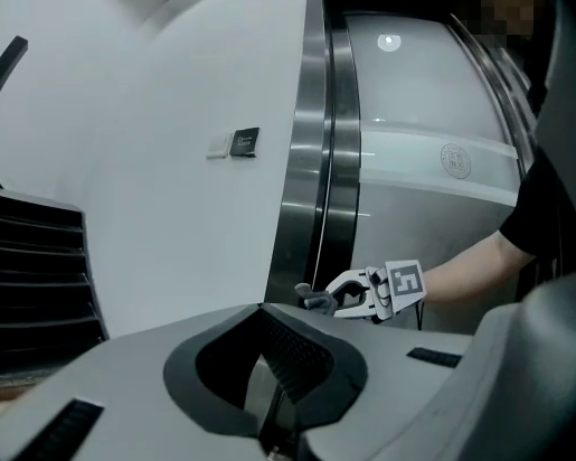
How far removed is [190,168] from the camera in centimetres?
49.1

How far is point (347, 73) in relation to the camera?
52.3 cm

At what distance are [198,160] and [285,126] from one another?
311 millimetres

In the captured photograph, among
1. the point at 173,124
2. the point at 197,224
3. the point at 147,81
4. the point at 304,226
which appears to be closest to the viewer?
the point at 304,226

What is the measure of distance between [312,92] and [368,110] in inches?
11.80

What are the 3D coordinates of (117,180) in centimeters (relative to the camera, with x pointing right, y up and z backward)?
(-101.6, 28.2, -68.2)

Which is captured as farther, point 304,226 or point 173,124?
point 173,124

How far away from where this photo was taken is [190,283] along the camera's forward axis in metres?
0.45

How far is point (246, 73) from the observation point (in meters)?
0.46

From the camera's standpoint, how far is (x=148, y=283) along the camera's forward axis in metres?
0.52

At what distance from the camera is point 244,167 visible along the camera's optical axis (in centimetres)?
42.7

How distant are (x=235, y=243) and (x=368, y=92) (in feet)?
2.38

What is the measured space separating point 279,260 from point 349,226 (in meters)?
0.26

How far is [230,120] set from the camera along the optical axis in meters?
0.46

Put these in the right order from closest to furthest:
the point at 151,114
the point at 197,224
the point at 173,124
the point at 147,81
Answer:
the point at 197,224 < the point at 173,124 < the point at 151,114 < the point at 147,81

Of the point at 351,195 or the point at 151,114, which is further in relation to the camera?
the point at 151,114

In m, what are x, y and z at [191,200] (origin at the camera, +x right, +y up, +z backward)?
(-0.304, 0.091, -0.475)

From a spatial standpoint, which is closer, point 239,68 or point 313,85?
point 313,85

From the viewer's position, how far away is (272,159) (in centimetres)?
40.4

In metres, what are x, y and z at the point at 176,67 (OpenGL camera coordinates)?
(-0.669, 1.025, -0.626)

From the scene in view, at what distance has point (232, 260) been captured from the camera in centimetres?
41.4

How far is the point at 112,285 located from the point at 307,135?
119.0cm

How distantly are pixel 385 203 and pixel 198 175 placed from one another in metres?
0.59
